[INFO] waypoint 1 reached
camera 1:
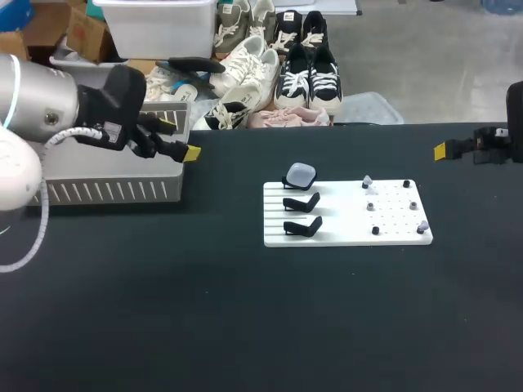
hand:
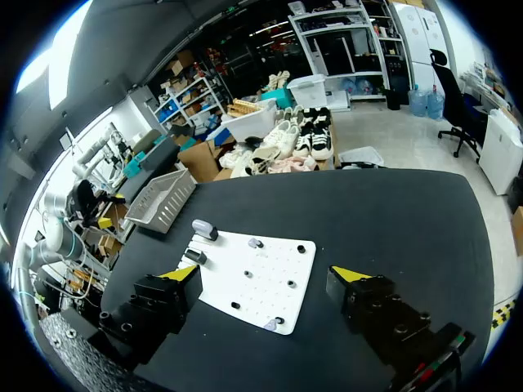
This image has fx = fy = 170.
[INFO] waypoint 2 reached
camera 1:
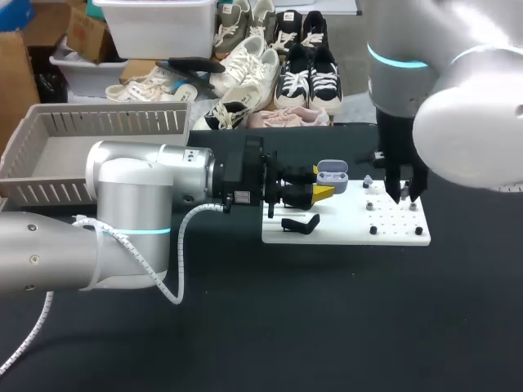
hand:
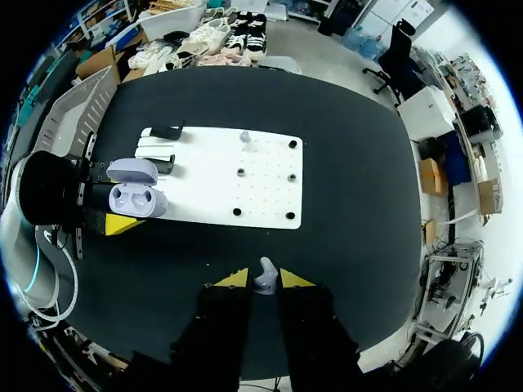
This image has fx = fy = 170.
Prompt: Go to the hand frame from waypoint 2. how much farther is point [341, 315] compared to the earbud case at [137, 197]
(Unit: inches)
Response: 6.7

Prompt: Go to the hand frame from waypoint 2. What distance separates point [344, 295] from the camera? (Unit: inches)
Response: 10.9

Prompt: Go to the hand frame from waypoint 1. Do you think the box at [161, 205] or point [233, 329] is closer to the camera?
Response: point [233, 329]

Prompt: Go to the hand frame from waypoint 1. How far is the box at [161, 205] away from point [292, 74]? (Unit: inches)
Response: 136.9

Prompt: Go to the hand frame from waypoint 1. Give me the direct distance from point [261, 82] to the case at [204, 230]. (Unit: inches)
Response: 147.8

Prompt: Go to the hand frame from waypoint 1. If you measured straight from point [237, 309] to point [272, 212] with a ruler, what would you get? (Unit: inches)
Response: 8.3

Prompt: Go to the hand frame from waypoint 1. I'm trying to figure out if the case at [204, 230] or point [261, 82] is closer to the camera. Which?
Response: case at [204, 230]

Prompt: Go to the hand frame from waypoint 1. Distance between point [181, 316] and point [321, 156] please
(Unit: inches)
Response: 32.5

